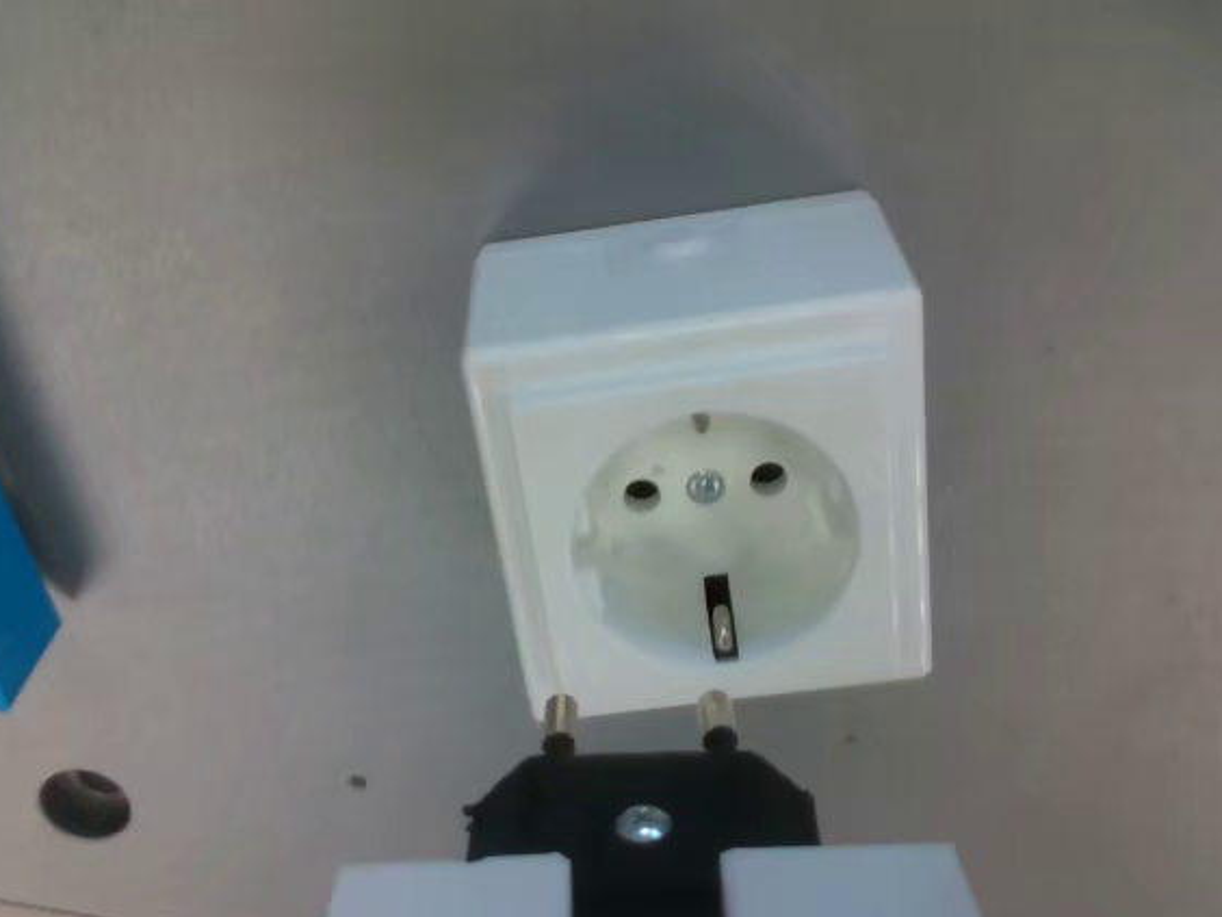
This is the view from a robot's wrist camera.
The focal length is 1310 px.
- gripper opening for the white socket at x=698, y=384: 58 mm
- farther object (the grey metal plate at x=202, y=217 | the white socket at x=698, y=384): the grey metal plate
